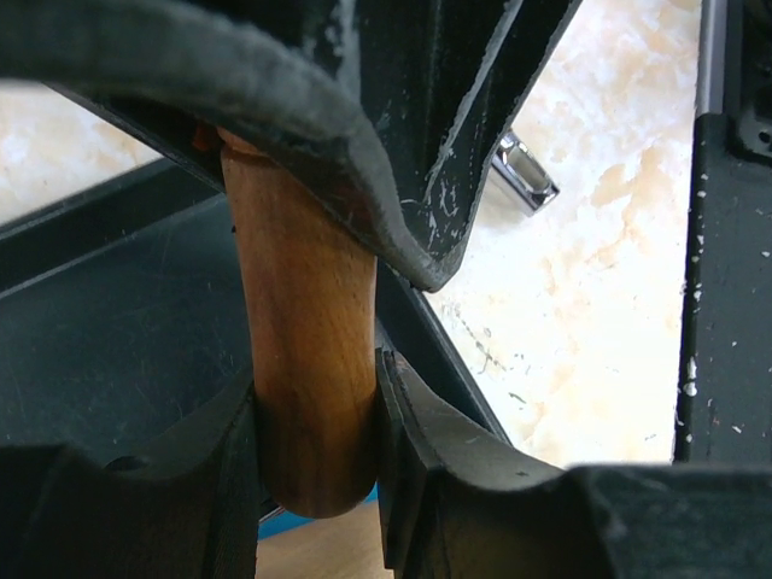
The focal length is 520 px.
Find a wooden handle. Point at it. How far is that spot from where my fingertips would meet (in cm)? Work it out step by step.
Where the fingertips would meet: pixel (330, 357), depth: about 14.9 cm
Wooden handle: pixel (305, 264), depth: about 9.4 cm
Forward = object depth - fingertip depth = 9.4 - 14.9 = -5.5 cm
Right of the fingertips: about -0.4 cm
Down from the fingertips: about -2.4 cm
Straight-line distance = sqrt(forward^2 + right^2 + down^2) = sqrt((-5.5)^2 + (-0.4)^2 + (-2.4)^2) = 6.0 cm
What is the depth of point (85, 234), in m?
0.214
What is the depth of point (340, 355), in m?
0.104
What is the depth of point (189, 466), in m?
0.068
